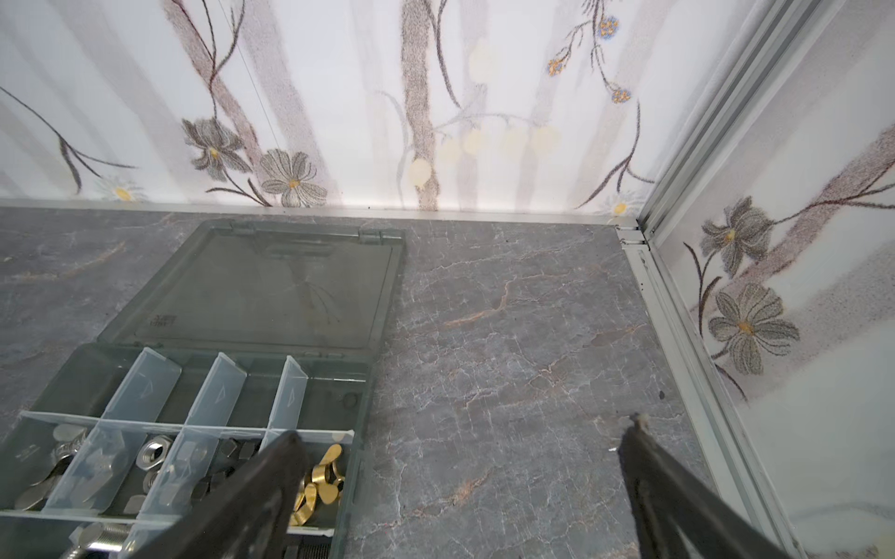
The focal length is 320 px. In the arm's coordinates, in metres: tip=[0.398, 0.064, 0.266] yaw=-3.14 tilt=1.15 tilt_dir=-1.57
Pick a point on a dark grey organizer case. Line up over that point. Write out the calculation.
Dark grey organizer case: pixel (225, 332)
Where the gripper would land: (453, 515)
Error right in the image ~ -0.274 m
Error up in the image ~ 0.165 m
Image right, in the arm's axes = (cos(yaw), sin(yaw)) = (cos(-3.14), sin(-3.14)) = (-1.000, -0.002)
Image up, in the arm's axes = (-sin(yaw), cos(yaw)) = (0.002, -1.000)
Move = error right * image right + error up * image up = -0.274 * (-1.000, -0.002) + 0.165 * (0.002, -1.000) = (0.274, -0.164) m
New position = tip + move = (0.398, 0.064) + (0.274, -0.164) = (0.672, -0.100) m
Length of the move = sqrt(0.274**2 + (-0.164)**2) = 0.319 m
Lined up already (within 0.02 m)? 0.319 >= 0.02, so no
